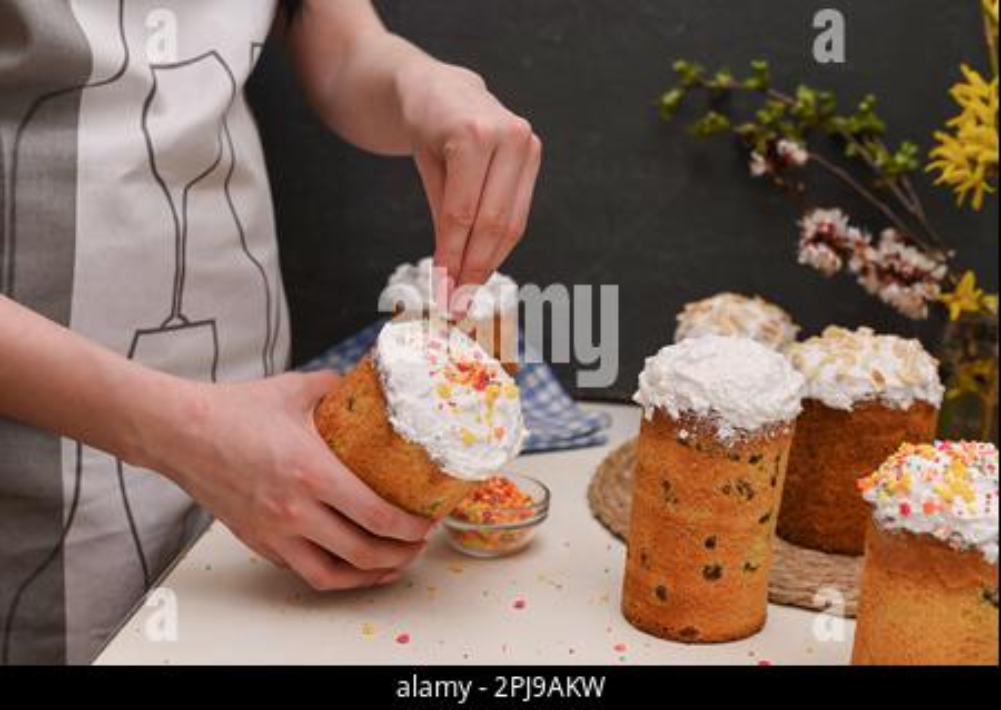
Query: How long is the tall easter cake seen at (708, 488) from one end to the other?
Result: I'd say 16.6 centimeters.
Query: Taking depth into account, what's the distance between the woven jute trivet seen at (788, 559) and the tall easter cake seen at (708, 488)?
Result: Best guess: 14.0 centimeters.
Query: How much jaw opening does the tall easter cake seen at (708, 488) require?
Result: It measures about 7.9 centimeters.
